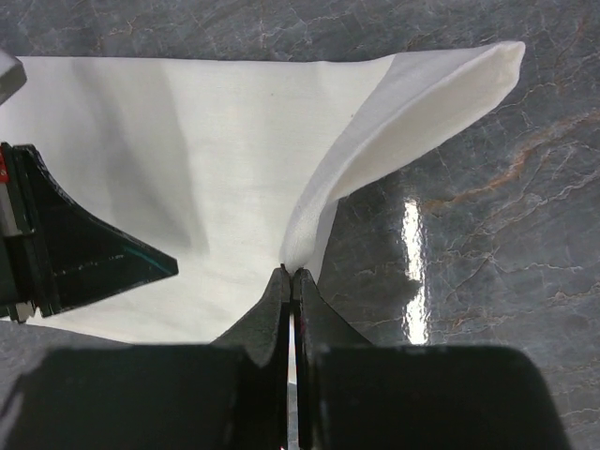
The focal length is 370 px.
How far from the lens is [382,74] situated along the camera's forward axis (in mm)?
249

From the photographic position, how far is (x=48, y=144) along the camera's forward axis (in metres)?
0.319

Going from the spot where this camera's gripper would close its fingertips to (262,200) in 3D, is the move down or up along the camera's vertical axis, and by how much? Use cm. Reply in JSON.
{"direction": "up", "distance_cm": 4.1}

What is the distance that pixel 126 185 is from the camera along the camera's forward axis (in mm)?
309

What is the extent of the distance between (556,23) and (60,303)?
1.148ft

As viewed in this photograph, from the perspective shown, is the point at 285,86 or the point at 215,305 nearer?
the point at 285,86

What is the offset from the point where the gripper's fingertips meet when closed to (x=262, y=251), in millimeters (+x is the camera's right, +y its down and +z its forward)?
(-26, 0, 143)

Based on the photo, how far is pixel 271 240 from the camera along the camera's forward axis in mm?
288

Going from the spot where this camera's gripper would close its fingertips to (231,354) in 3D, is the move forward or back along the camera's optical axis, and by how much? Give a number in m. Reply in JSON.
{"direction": "back", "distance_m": 0.114}

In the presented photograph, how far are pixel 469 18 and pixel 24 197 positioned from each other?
0.292 m

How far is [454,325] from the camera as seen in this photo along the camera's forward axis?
0.270 meters

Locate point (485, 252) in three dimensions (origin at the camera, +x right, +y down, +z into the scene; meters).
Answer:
(0.132, 0.019, 0.257)

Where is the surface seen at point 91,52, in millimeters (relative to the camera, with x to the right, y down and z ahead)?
(-169, -141, 295)

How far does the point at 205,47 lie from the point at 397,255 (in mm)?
212

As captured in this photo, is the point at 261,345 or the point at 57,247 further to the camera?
the point at 57,247

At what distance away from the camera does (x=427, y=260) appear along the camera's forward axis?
26.6 cm

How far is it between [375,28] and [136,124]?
0.649 feet

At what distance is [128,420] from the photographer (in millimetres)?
30

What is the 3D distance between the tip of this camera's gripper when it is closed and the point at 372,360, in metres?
0.116

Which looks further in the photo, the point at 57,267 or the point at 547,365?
the point at 547,365

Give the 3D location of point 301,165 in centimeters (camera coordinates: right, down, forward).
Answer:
(0.2, -4.5, 27.4)

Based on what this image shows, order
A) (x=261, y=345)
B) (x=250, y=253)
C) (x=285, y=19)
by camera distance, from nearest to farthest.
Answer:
1. (x=261, y=345)
2. (x=285, y=19)
3. (x=250, y=253)

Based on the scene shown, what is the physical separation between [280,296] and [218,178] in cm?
19.7

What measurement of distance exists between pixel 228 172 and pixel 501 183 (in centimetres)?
19.7

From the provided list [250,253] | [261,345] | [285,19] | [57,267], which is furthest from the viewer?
[250,253]

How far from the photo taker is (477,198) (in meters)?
0.252

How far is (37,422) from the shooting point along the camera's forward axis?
30 mm
